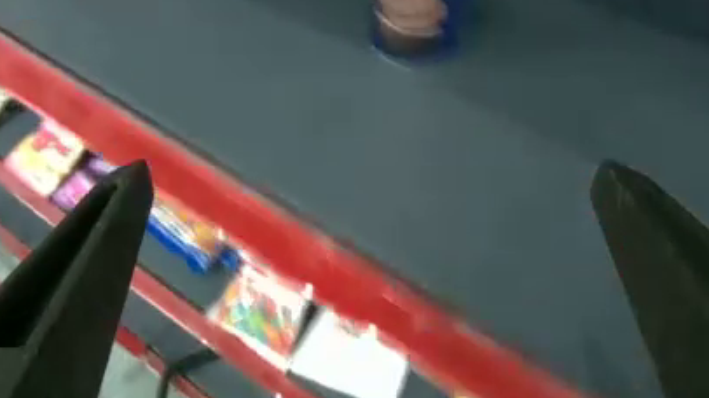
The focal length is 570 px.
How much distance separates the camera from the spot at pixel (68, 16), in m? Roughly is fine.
0.43 metres

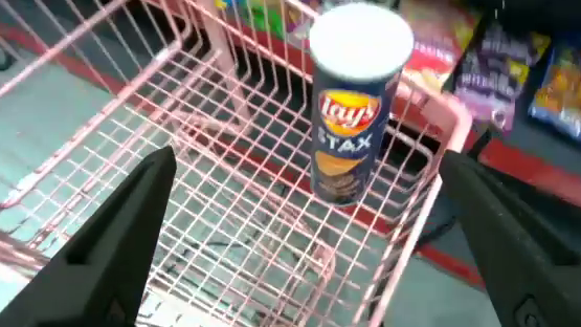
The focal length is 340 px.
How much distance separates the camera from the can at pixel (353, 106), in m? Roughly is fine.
0.24 metres

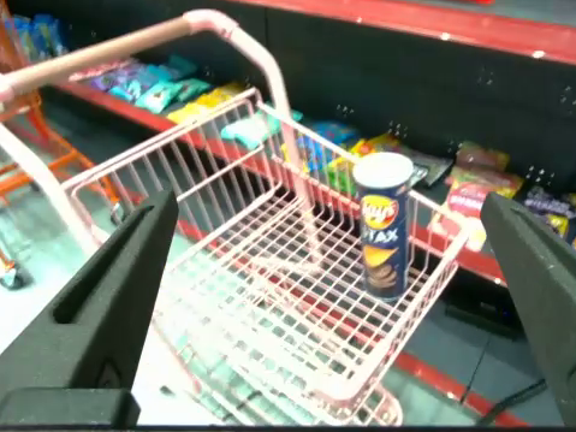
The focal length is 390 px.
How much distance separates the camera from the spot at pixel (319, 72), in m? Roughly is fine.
1.07 metres

